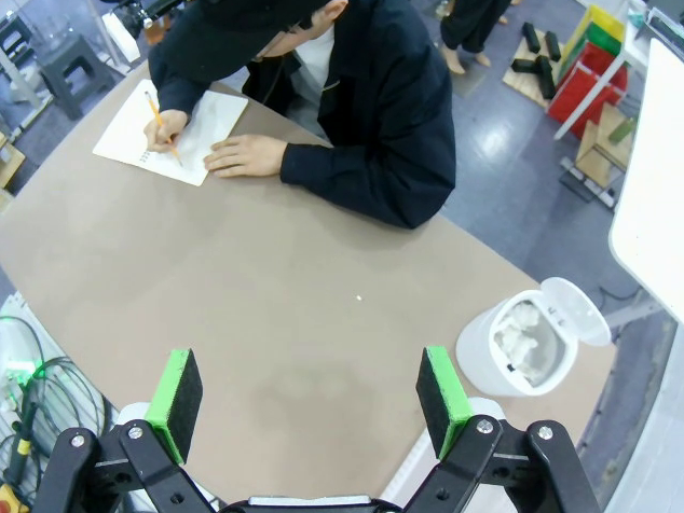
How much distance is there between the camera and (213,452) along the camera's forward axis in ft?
1.734

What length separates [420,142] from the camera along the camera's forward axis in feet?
1.881

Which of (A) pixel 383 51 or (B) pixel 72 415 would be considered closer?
(A) pixel 383 51

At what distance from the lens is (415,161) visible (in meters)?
0.585

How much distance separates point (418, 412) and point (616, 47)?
2423mm

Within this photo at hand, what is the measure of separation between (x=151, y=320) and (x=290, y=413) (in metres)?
0.271

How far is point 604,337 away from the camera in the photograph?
0.403 meters

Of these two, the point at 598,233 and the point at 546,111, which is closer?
the point at 598,233

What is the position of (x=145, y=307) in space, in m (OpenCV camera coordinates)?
(-0.326, 0.084, 0.594)

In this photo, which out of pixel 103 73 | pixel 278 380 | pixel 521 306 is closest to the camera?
pixel 521 306

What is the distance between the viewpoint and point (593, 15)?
1.804 metres

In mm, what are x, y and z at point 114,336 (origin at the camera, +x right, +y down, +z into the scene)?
(-380, 133, 575)

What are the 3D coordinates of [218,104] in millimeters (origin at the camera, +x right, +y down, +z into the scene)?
(-249, -308, 728)

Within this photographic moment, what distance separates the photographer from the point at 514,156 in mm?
1818

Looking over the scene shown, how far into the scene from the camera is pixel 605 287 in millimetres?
1610

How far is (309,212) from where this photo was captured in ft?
2.175

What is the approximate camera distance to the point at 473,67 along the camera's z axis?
6.617 feet

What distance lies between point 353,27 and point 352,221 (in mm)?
319

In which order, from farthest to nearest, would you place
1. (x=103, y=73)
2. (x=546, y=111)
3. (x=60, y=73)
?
(x=546, y=111) → (x=103, y=73) → (x=60, y=73)

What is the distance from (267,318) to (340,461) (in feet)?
0.817

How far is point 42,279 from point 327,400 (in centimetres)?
57.6

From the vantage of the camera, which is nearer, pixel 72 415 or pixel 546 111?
pixel 72 415

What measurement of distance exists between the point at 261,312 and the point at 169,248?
0.197 m
